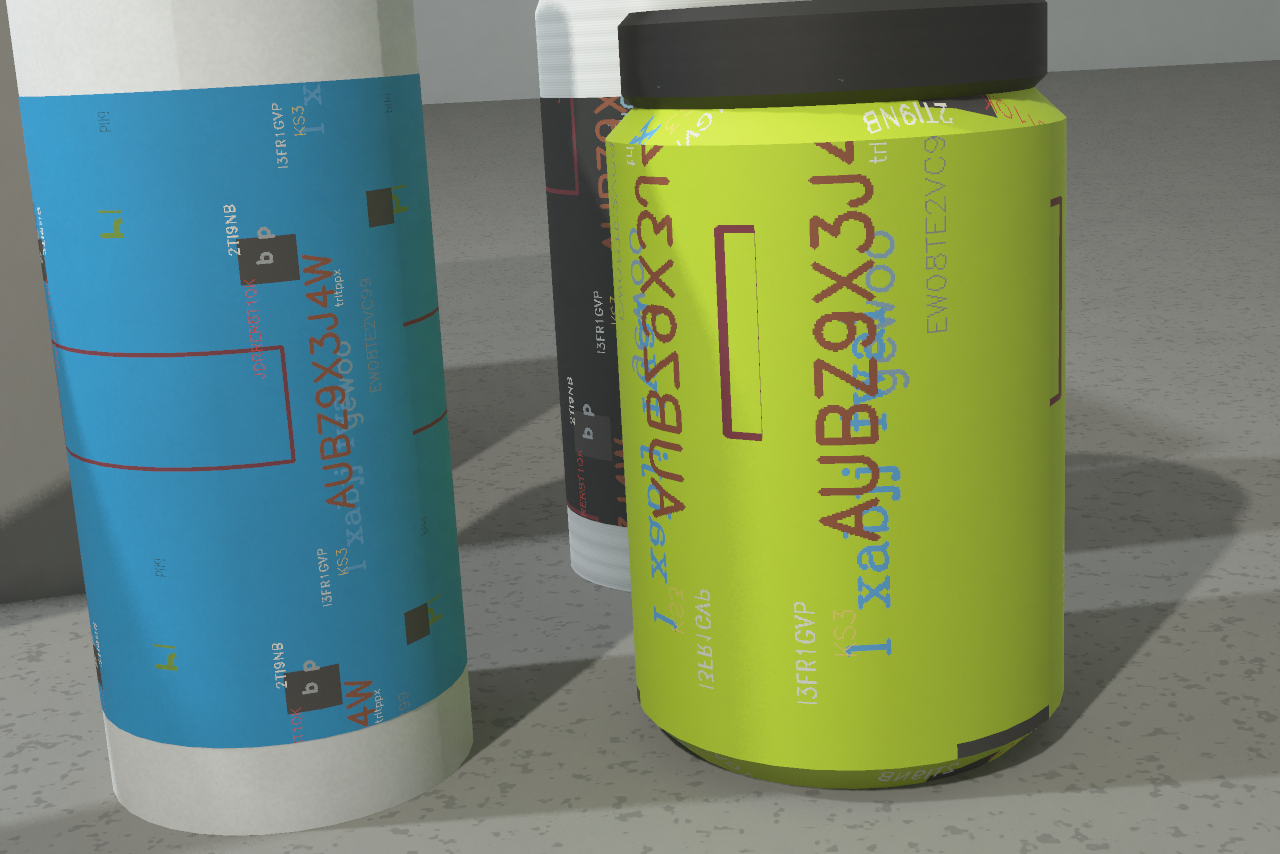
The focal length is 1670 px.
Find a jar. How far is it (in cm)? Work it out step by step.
Pixel: (842, 382)
Opposite edges: (620, 394), (1064, 394)
Size in the image = 1064 - 620 = 444 px
Physical size ≈ 7.2 cm
Depth = focal length × physical size / size in the image = 1670 × 7.2 / 444 = 27.1 cm
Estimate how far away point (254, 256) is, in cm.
24.5
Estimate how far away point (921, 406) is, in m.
0.250
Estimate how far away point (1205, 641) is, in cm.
32.4
